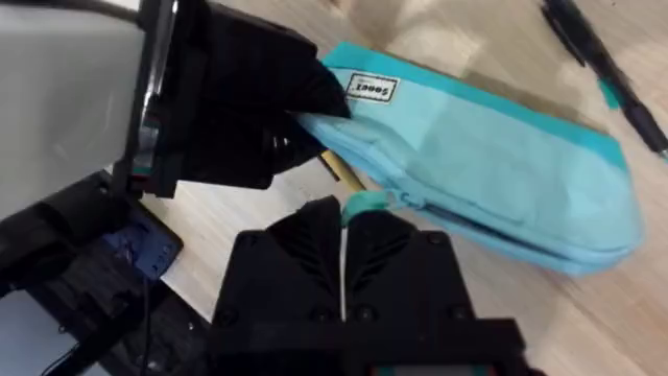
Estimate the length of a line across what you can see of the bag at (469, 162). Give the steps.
Actual size: about 17.8 cm
Edges: (349, 119), (641, 225)
Size in the image = sqrt((641 - 349)^2 + (225 - 119)^2) = 311 px
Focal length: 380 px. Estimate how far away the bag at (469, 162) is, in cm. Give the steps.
Distance from the camera = focal length * actual size / size in the image = 380 * 17.8 / 311 = 21.7 cm
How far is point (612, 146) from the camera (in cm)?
23.0
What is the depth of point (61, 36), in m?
0.107
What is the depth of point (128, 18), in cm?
15.0
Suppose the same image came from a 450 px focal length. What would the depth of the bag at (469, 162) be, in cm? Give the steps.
Distance from the camera = focal length * actual size / size in the image = 450 * 17.8 / 311 = 25.8 cm
